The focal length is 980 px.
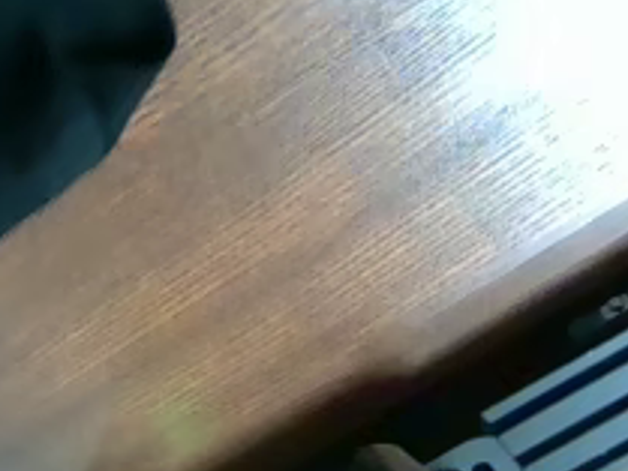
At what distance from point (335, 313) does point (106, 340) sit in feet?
0.229

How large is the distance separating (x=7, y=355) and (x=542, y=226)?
0.536 ft

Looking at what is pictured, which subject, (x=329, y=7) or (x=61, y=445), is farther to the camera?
(x=61, y=445)

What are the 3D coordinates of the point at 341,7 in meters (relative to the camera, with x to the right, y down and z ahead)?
(0.006, -0.058, 0.249)

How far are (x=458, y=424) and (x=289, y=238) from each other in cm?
8.4

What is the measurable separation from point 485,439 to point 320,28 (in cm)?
13.7

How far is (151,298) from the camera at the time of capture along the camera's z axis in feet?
0.932

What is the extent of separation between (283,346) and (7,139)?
11.3 cm

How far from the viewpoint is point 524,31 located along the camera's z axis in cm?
27.0

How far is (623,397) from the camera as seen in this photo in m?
0.336

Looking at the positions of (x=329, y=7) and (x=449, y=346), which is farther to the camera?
(x=449, y=346)

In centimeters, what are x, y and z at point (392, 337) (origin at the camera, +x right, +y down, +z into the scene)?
(2.2, 3.1, 32.1)

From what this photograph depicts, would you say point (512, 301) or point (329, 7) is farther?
point (512, 301)

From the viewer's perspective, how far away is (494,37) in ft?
0.878

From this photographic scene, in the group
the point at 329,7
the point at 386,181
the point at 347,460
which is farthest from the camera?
the point at 347,460

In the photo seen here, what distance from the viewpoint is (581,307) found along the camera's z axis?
1.090 ft

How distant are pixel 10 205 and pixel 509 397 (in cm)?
16.4

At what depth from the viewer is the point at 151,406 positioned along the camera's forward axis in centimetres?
30.8

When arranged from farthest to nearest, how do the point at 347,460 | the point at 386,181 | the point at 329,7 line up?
the point at 347,460 > the point at 386,181 > the point at 329,7

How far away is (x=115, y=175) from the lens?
257 mm

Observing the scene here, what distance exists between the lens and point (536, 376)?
32.3 centimetres

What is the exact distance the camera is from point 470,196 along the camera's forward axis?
0.297 m

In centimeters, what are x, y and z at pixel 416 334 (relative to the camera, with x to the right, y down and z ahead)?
(3.0, 3.0, 32.3)
